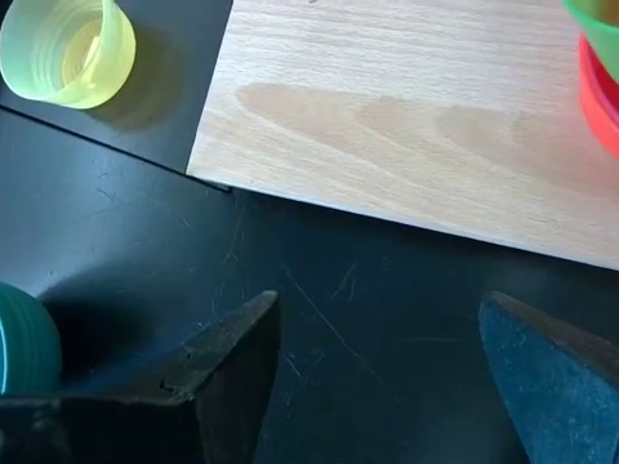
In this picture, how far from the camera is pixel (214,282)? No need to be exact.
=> approximately 13 in
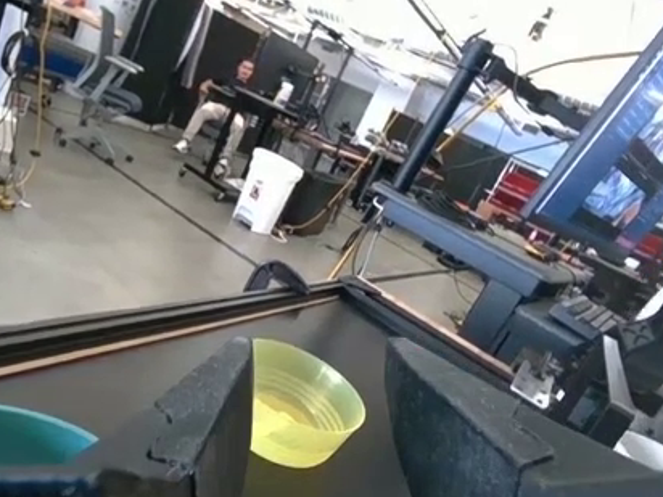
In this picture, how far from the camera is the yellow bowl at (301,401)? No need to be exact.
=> approximately 18 in
